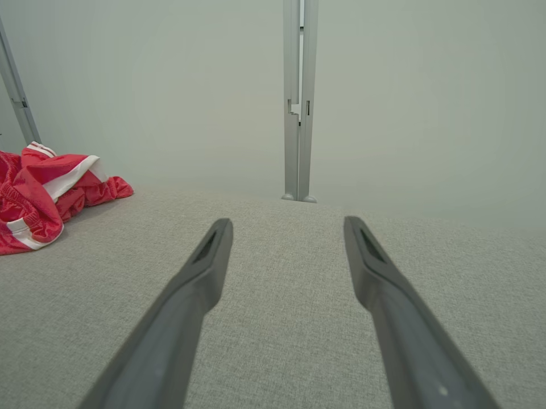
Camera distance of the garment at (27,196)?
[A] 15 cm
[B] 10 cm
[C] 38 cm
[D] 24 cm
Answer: [C]
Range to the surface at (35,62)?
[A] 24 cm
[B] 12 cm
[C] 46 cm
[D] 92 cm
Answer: [D]
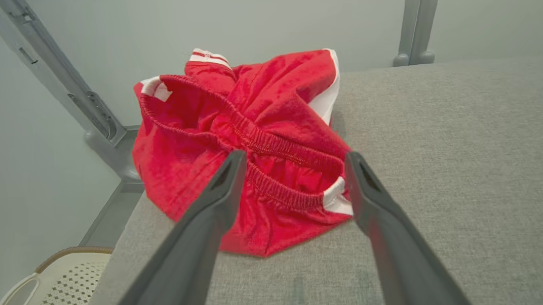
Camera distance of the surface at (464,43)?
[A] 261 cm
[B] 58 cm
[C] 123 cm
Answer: [B]
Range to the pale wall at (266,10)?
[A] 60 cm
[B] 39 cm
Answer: [A]
